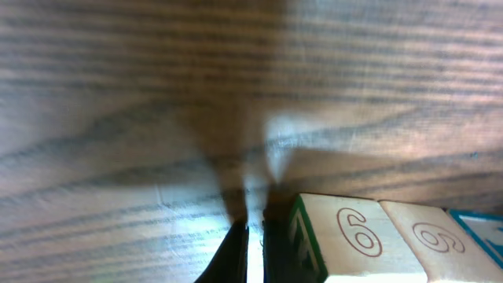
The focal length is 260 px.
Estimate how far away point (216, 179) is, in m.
0.081
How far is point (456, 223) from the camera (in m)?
0.094
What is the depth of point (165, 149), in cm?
7.4
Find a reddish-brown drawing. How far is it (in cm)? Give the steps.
Location: (364, 240)
Edges: (342, 208), (374, 256)
Span in pixels = sqrt((374 - 342)**2 + (256 - 208)**2) = 58 px
Real span ~ 1.7 cm
Depth = focal length * real span / span in pixels = 260 * 1.7 / 58 = 7.6 cm
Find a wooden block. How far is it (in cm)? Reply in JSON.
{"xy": [350, 246], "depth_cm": 7.4}
